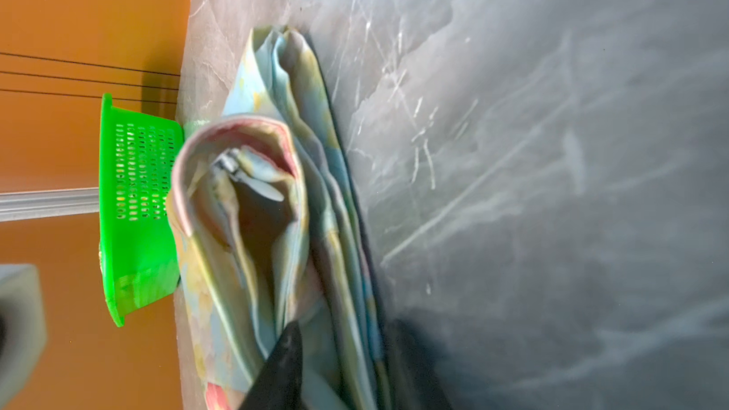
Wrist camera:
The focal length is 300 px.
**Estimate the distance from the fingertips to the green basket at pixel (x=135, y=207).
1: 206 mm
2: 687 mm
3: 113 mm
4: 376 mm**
4

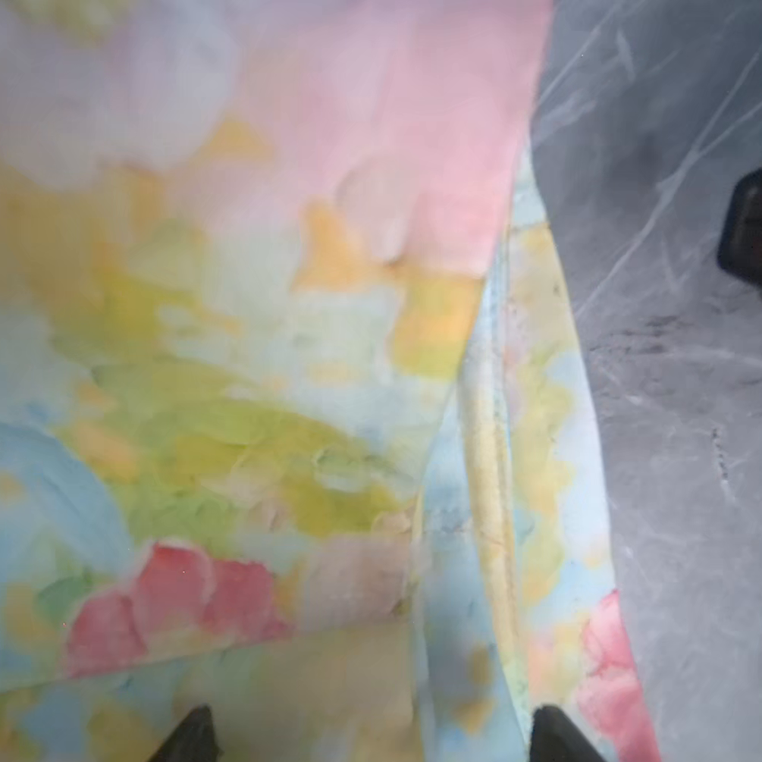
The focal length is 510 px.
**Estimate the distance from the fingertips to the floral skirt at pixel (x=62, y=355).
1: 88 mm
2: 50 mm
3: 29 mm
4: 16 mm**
1

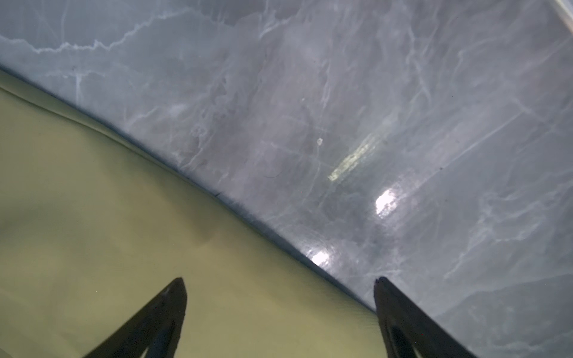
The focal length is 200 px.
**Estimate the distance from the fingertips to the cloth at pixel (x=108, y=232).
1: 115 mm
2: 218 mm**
1

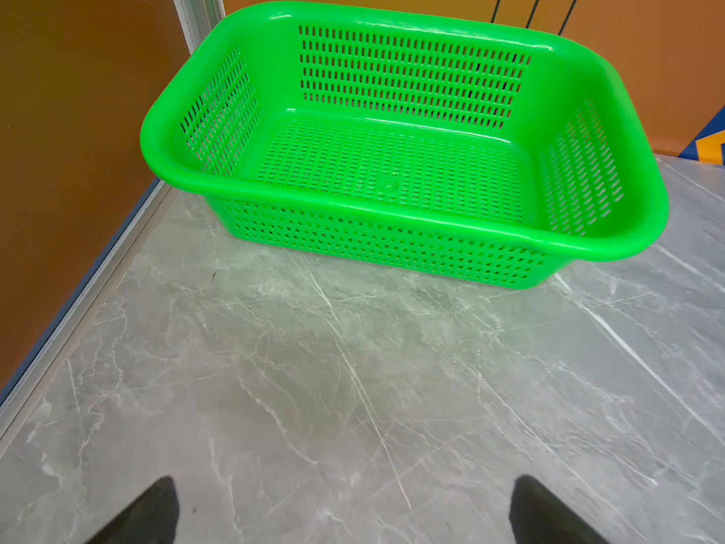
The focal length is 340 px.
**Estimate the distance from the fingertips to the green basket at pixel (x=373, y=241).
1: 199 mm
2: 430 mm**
1

